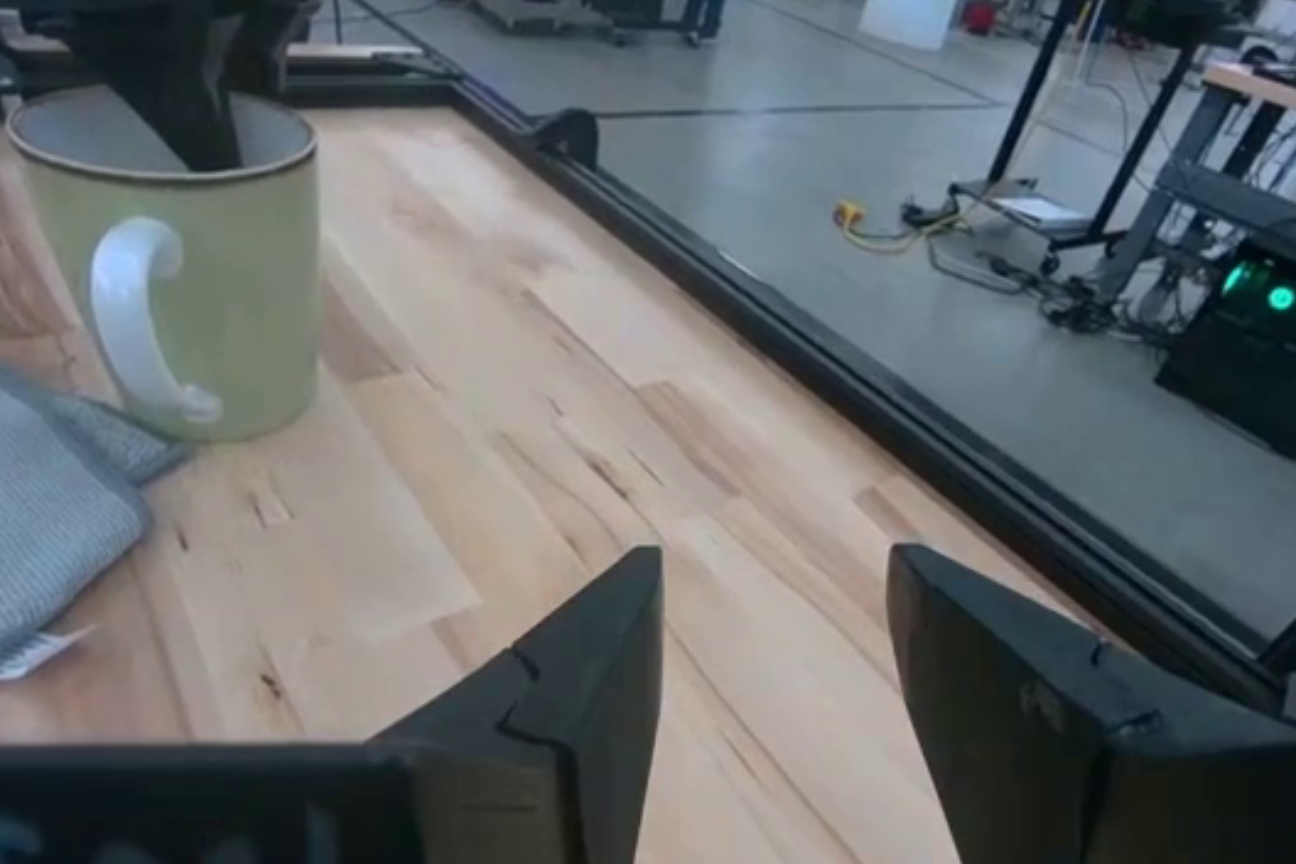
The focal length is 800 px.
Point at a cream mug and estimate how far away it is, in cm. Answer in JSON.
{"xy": [187, 246], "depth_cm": 26.8}
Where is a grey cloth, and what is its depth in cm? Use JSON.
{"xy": [35, 457], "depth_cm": 29.2}
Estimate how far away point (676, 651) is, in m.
0.296
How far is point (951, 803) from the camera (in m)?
0.086
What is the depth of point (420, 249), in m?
0.499
